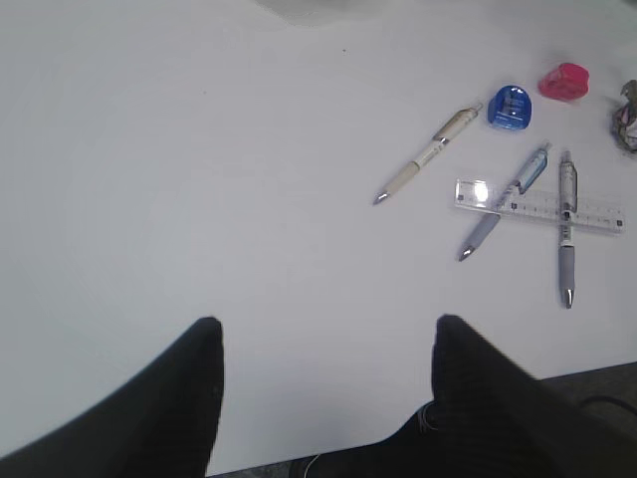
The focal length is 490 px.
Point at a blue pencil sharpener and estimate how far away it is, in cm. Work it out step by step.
Position in the image: (510, 107)
Opposite edges: (506, 129), (514, 85)
Size in pixels = √((514 − 506)² + (129 − 85)²) = 45 px
Real size ≈ 4.1 cm
Depth = focal length × real size ÷ size in pixels = 490 × 4.1 ÷ 45 = 44.6 cm
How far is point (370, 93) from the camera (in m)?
0.474
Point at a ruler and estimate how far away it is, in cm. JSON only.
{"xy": [598, 216], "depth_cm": 45.8}
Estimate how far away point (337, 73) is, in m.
0.477
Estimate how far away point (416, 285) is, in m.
0.433
